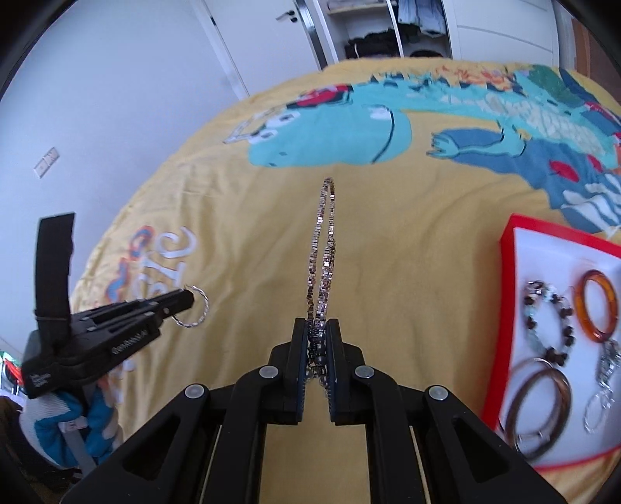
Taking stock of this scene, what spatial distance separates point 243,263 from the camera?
0.267m

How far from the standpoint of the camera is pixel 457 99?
1.184 ft

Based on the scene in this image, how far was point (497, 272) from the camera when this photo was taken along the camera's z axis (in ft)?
0.551

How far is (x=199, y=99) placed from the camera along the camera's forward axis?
4.771 feet

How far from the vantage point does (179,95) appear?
1271 millimetres

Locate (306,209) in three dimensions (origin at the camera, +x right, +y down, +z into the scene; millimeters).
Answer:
(-11, -65, 280)

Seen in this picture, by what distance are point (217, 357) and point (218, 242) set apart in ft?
0.521

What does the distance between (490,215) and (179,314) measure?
0.369 metres

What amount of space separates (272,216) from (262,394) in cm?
25.2

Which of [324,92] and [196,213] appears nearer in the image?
[196,213]

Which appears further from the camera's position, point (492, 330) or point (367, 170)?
point (367, 170)

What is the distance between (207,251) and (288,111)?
17.76 inches

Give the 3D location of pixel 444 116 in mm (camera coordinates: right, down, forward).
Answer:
(234, -271, 328)

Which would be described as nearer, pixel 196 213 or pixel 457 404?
pixel 457 404

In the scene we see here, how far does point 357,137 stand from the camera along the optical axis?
1.154ft

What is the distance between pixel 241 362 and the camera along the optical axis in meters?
0.199

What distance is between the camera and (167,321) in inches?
9.97

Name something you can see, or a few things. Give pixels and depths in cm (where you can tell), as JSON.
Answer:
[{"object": "hoop", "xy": [195, 310]}, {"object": "red-rimmed white tray", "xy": [509, 271], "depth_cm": 14.8}, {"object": "brown bangle", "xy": [537, 406]}, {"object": "dark beaded bracelet", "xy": [549, 321]}, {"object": "amber bangle", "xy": [598, 310]}, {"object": "white door", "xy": [248, 42]}]
